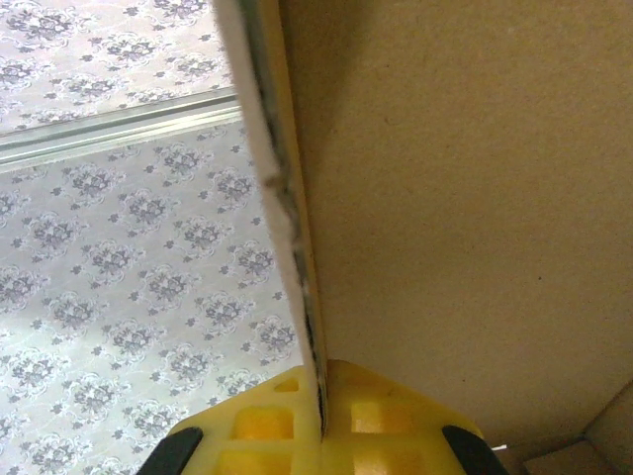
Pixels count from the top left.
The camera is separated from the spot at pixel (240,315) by 0.562 meters.
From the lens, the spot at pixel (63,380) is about 0.516 meters away.
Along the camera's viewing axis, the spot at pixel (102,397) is 0.520 meters out.
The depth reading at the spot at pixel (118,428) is 0.518 meters.
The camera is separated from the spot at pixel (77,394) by 0.516 meters.
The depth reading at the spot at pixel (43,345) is 0.517 meters.
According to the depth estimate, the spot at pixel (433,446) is 0.058 meters from the camera.
